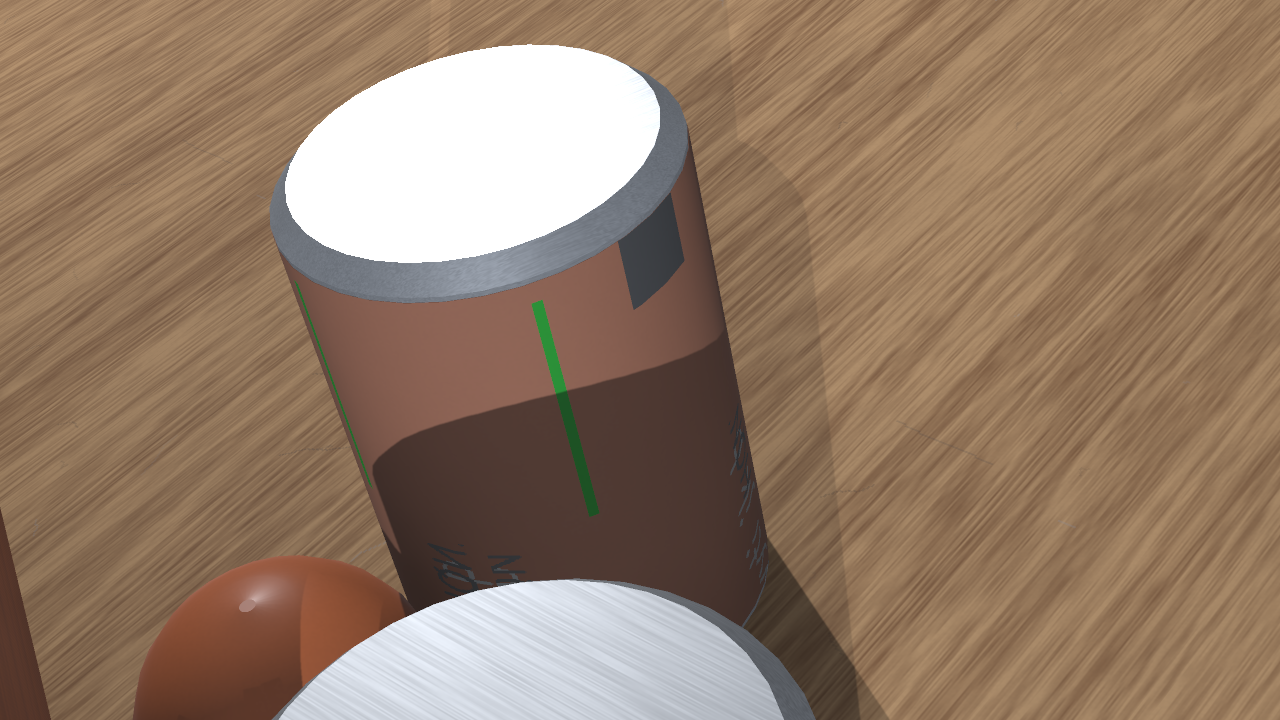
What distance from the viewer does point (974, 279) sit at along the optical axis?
45.4cm

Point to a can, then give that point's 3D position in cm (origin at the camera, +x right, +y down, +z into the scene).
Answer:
(527, 328), at (-1.8, -0.5, 30.9)

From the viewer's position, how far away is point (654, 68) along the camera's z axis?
555 mm

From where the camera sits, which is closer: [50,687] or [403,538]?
[403,538]

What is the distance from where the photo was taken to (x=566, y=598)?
0.242m

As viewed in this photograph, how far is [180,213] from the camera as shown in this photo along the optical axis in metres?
0.541

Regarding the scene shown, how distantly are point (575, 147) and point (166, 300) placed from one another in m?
0.219

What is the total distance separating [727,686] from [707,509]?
0.418 feet

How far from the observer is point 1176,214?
0.459 m

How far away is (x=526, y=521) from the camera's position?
335 mm

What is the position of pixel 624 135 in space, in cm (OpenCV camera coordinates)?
(-0.3, -3.8, 32.3)

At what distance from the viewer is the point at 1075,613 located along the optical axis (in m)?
0.369

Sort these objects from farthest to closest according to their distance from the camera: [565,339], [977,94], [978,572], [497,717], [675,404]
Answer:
[977,94] → [978,572] → [675,404] → [565,339] → [497,717]

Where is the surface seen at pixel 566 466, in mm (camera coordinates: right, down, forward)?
(-13, 18, 328)

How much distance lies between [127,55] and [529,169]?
34.2 cm

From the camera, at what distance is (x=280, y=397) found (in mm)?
467

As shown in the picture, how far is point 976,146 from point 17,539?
256mm

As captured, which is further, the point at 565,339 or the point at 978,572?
the point at 978,572
